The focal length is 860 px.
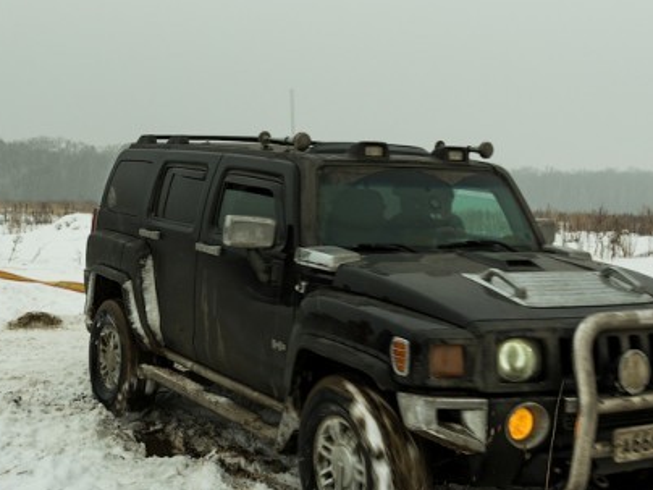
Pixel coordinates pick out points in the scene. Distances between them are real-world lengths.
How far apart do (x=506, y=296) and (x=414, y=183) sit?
4.42 ft

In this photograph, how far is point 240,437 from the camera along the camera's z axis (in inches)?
243

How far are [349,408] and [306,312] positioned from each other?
2.02ft

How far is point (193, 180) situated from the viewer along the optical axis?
5.95 m

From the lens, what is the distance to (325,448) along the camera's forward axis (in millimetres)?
4391

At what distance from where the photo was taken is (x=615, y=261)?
21181 millimetres

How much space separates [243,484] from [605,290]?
7.68ft

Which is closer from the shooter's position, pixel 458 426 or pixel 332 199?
pixel 458 426

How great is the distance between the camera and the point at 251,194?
5.33 metres

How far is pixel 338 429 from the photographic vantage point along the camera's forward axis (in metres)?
4.30

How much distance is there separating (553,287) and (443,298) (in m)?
0.61

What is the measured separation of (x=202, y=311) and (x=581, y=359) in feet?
8.40

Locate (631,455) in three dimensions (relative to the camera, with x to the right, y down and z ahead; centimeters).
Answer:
(133, 92, 393)

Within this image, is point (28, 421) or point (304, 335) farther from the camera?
point (28, 421)

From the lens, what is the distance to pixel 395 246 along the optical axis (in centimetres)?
493

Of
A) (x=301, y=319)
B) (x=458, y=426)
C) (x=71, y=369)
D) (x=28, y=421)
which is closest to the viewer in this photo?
(x=458, y=426)

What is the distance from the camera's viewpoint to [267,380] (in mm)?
4942

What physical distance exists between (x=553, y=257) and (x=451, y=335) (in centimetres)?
154

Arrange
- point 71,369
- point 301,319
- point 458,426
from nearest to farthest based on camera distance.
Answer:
point 458,426
point 301,319
point 71,369

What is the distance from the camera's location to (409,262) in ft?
15.1

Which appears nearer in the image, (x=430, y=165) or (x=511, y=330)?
(x=511, y=330)

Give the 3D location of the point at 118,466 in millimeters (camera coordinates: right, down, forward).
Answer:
(-1313, 1396, 5419)

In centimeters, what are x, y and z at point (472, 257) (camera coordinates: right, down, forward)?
(80, 7, 485)
